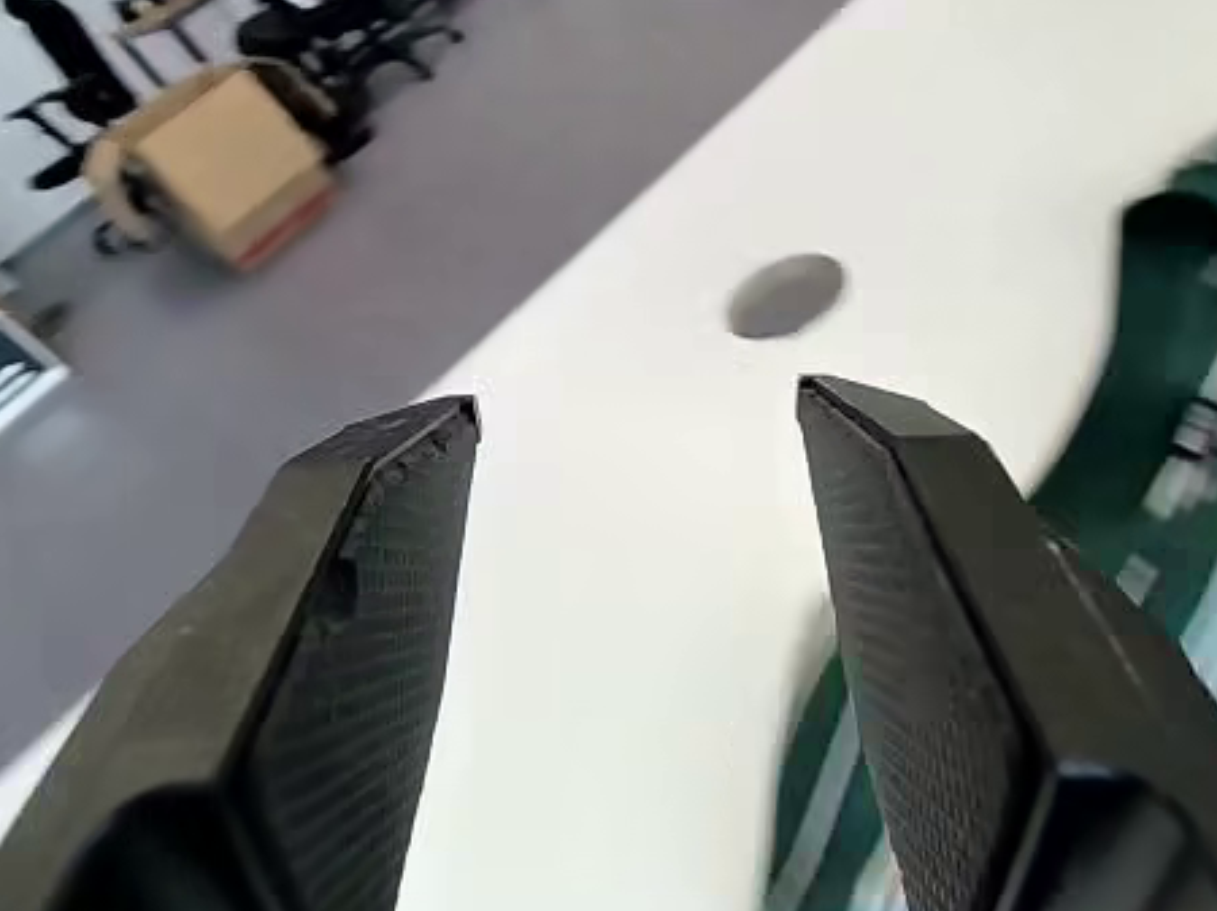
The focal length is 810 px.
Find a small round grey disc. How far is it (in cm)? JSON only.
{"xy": [796, 290], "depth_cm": 39.5}
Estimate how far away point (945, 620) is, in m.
0.062
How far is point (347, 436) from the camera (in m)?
0.083
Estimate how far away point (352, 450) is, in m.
0.078
